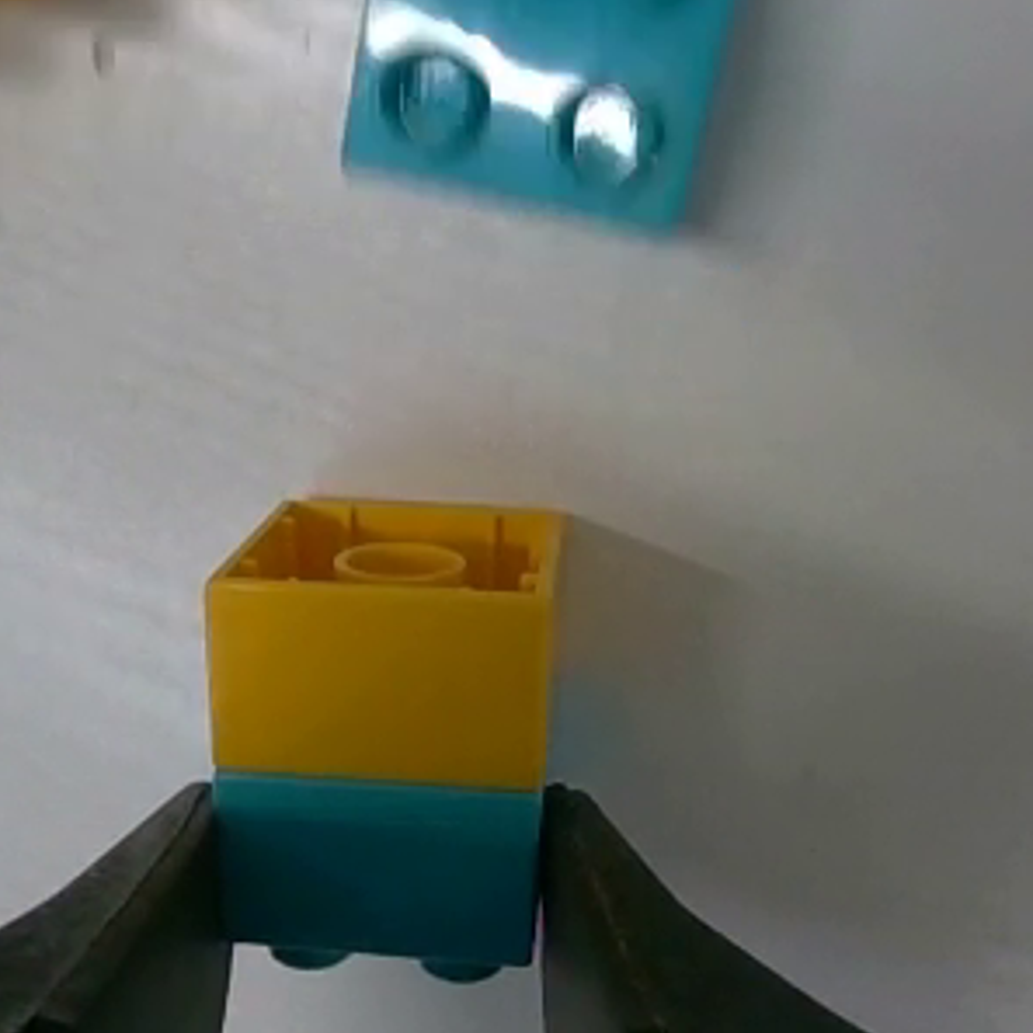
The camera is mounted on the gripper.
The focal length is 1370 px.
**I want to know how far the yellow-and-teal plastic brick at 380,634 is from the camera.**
12 centimeters

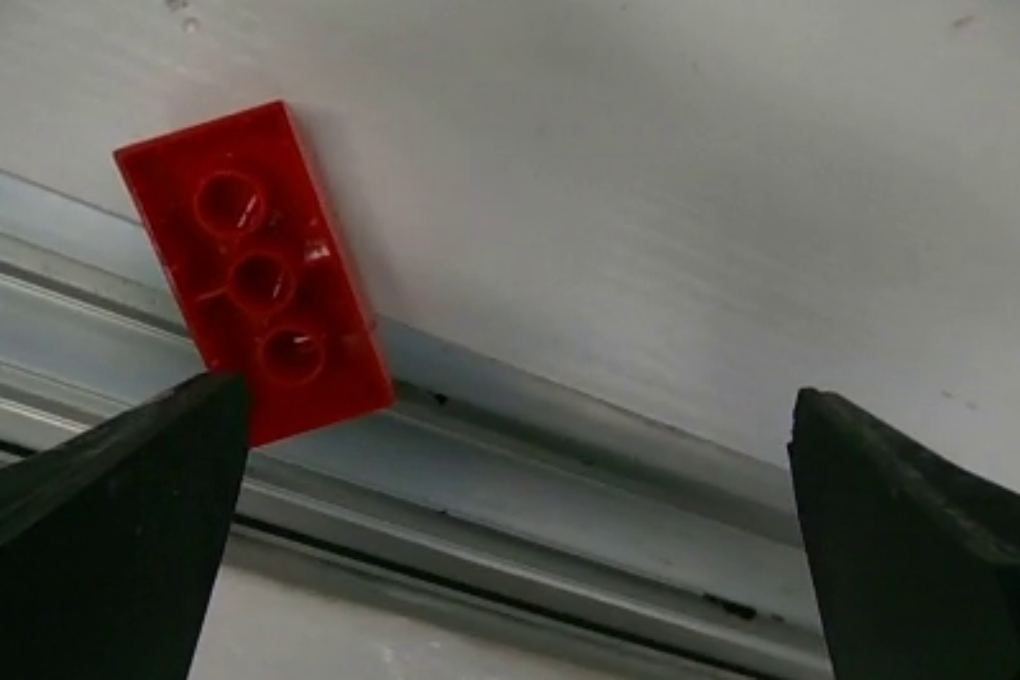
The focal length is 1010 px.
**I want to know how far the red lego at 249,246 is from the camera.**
19 centimeters

